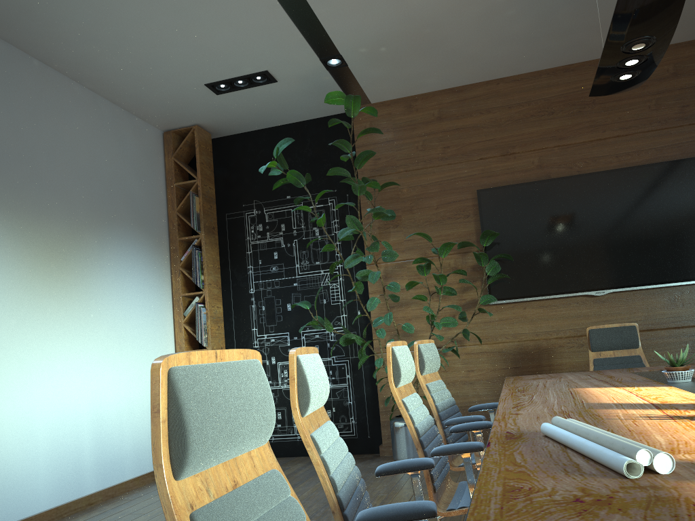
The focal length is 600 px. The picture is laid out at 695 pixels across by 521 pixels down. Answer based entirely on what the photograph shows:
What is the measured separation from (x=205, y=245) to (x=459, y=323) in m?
2.81

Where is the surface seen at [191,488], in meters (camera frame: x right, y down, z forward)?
(-0.26, 0.33, 1.00)

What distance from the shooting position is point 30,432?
4.48 m

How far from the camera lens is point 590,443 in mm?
1411

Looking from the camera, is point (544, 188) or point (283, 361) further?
point (283, 361)

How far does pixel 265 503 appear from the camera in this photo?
46.0 inches

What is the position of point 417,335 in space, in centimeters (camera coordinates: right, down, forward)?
(71, 48, 616)

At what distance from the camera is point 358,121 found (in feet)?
21.4

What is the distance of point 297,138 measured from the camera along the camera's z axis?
22.3ft

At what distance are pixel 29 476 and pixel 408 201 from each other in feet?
13.8

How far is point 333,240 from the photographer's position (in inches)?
259

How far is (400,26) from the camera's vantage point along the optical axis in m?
4.96

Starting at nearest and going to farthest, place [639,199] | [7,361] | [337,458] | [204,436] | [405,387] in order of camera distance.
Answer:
[204,436], [337,458], [405,387], [7,361], [639,199]

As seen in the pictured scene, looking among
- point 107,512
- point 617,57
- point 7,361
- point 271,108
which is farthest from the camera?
point 271,108

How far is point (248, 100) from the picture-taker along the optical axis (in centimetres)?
614

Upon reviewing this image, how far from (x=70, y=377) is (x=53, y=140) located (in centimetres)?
199

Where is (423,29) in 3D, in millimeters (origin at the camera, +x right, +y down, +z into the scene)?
(641, -2173, 5046)

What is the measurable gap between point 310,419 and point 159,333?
474cm

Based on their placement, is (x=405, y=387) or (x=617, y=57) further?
(x=617, y=57)

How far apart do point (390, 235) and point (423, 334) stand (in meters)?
1.08

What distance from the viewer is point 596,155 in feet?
19.1

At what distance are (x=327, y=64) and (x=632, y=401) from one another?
4212 millimetres

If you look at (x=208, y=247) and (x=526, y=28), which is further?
(x=208, y=247)
